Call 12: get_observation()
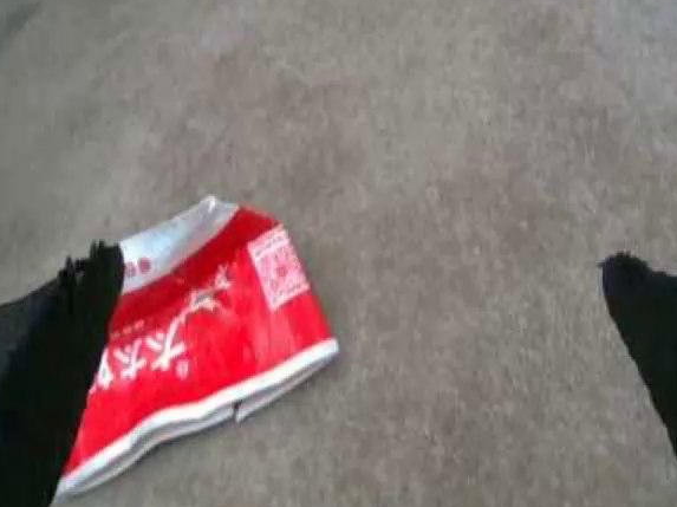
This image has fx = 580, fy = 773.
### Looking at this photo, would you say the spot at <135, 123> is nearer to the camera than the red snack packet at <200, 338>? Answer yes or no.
No.

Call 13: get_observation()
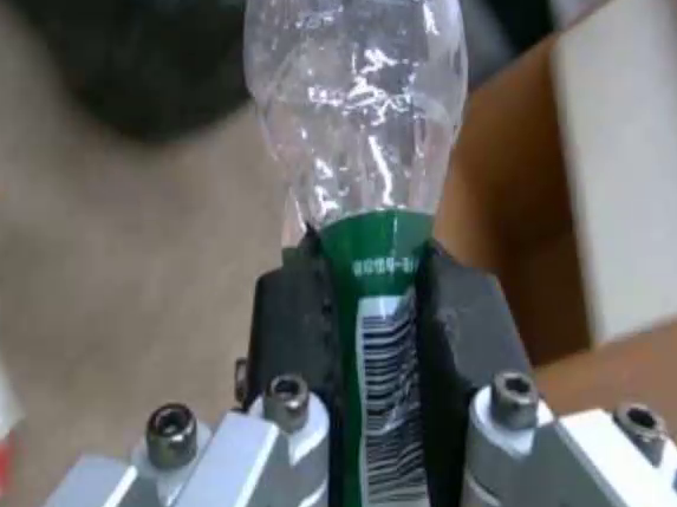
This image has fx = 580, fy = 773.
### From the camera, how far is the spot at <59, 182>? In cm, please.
Approximately 50.6 cm.

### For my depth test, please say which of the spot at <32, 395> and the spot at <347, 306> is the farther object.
The spot at <32, 395> is further.

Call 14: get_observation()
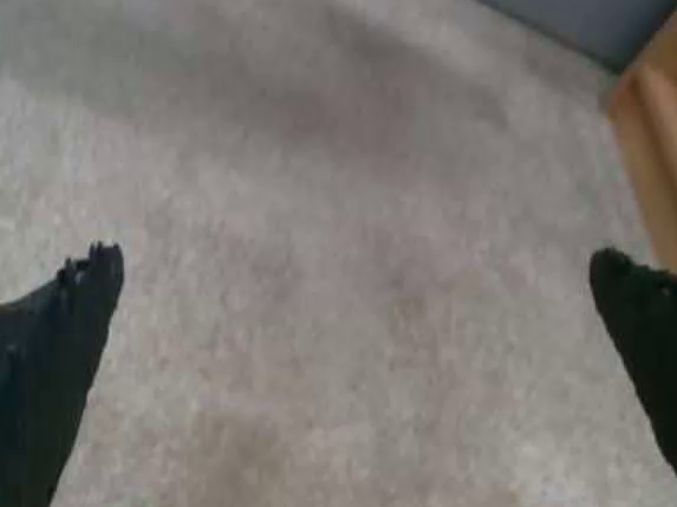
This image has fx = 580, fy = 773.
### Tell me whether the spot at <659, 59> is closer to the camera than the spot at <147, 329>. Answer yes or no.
No.

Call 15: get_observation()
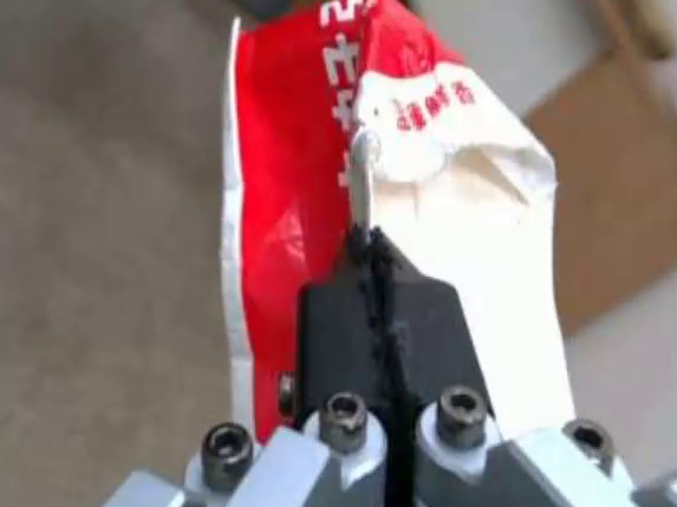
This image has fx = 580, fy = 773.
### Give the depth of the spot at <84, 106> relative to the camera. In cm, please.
Its depth is about 65.7 cm.

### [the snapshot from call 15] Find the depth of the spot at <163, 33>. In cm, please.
About 83.0 cm.

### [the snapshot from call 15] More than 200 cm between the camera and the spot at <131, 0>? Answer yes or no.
No.

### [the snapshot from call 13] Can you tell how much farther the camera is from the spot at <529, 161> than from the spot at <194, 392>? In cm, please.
I'd say 37.7 cm.

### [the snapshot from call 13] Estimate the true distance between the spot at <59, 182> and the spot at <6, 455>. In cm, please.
The distance is about 18.7 cm.

